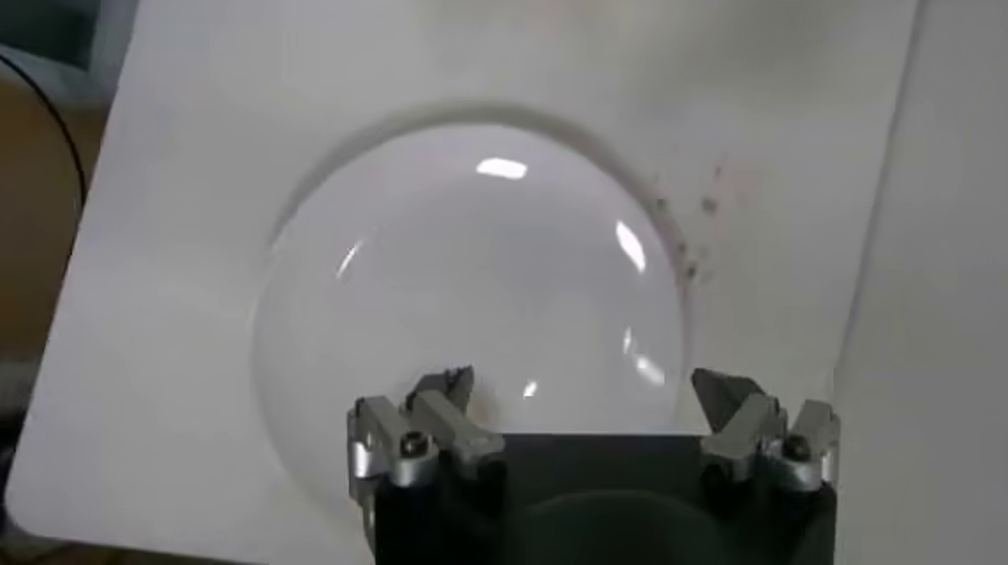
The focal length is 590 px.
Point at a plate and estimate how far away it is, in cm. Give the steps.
Location: (466, 307)
Opposite edges: (253, 335), (667, 256)
Size in pixels = sqrt((667 - 253)^2 + (335 - 256)^2) = 421 px
Physical size: about 32.4 cm
Distance = focal length * physical size / size in pixels = 590 * 32.4 / 421 = 45.4 cm
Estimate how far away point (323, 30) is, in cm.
44.3
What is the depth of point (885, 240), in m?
0.515
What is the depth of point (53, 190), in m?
1.002
